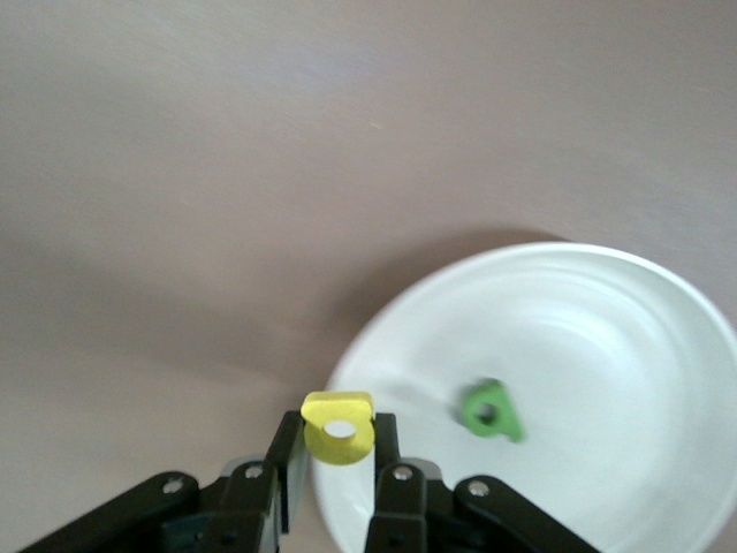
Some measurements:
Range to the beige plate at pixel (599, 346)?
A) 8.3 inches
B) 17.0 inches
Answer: A)
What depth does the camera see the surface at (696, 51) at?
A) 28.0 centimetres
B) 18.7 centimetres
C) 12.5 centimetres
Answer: B)
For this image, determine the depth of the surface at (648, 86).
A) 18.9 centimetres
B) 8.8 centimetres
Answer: A)
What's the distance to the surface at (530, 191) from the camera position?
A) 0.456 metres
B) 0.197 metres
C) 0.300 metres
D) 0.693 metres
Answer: B)
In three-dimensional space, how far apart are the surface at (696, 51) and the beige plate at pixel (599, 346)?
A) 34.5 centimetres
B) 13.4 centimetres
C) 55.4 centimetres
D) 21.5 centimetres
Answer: B)
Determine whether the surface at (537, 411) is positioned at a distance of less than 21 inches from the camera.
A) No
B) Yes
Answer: B)
